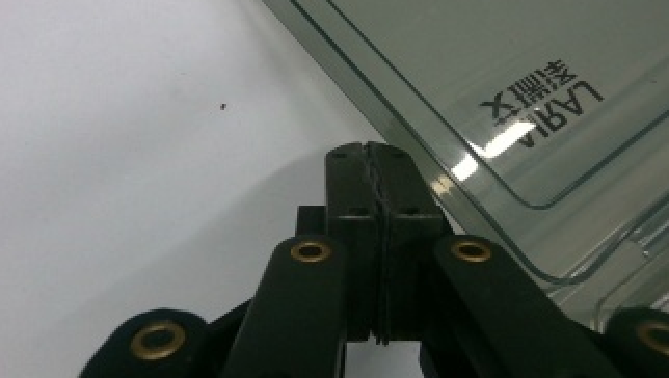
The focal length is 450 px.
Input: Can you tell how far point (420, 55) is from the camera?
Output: 5.0 inches from the camera.
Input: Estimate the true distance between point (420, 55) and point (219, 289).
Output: It's about 3.2 inches.
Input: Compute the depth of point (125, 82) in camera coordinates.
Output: The depth is 4.6 inches.
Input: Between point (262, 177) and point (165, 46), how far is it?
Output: Best guess: 1.8 inches.
